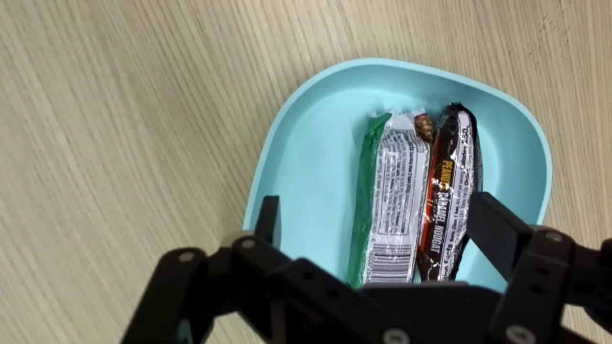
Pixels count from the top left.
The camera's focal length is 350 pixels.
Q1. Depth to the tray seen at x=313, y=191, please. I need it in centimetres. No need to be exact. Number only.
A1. 22

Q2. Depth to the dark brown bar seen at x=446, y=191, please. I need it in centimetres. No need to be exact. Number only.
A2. 21

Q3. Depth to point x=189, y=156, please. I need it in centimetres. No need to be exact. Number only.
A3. 21

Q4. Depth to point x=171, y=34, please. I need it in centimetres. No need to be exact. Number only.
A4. 19

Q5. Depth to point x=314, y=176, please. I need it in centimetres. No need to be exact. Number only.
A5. 22

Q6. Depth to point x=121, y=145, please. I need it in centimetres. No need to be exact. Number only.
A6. 20

